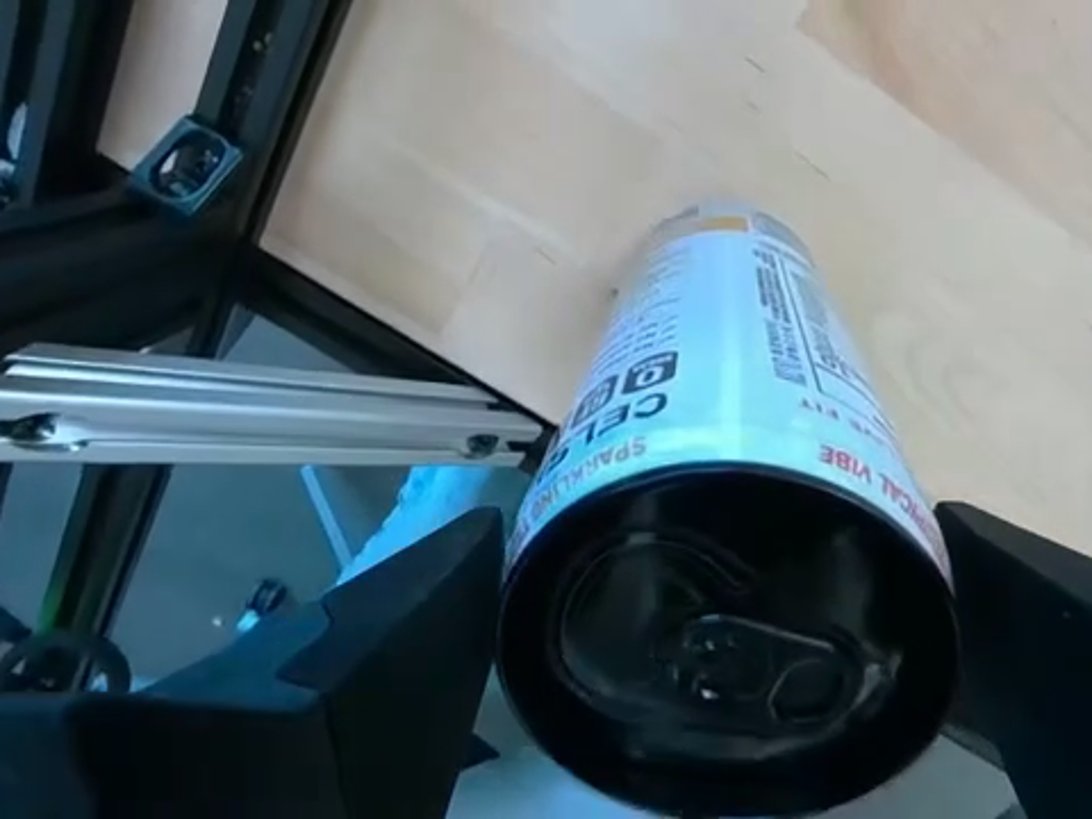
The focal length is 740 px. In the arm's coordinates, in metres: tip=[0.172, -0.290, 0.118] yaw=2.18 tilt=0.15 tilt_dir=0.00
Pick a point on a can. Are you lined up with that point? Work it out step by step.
Can: at (729, 656)
Where the gripper would land: (719, 544)
Offset right in the picture ≈ 0.001 m
Offset up in the picture ≈ 0.002 m
Picture right, in the arm's axes = (cos(yaw), sin(yaw)) = (cos(2.18), sin(2.18)) = (-0.572, 0.820)
Picture up, in the arm's axes = (-sin(yaw), cos(yaw)) = (-0.820, -0.572)
Move = offset right × picture right + offset up × picture up = 0.001 × (-0.572, 0.820) + 0.002 × (-0.820, -0.572) = (-0.002, 0.000) m
New position = tip + move = (0.172, -0.290) + (-0.002, 0.000) = (0.170, -0.290) m
Length of the move = √((-0.002)² + 0.000²) = 0.002 m
Lined up (within 0.02 m)? 0.002 < 0.02, so yes
